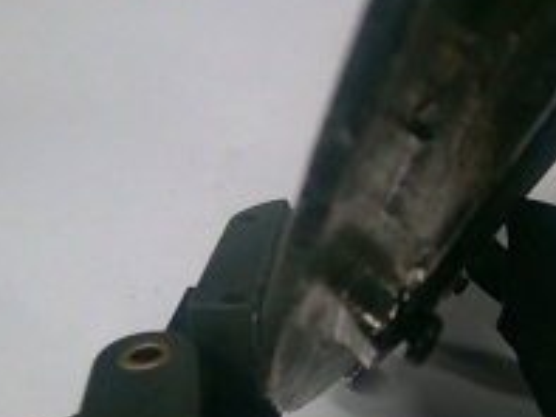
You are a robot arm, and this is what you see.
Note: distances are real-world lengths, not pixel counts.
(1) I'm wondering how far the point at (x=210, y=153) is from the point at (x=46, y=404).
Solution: approx. 9.6 centimetres
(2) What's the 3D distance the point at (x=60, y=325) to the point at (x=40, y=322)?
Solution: approx. 0.7 centimetres
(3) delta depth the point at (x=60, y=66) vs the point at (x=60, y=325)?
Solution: approx. 10.7 centimetres
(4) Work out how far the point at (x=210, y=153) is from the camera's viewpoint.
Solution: approx. 21.8 centimetres
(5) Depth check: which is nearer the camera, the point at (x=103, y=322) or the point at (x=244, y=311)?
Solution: the point at (x=244, y=311)
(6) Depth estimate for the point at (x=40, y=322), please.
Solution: approx. 18.0 centimetres
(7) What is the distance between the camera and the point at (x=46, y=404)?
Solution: approx. 16.0 centimetres
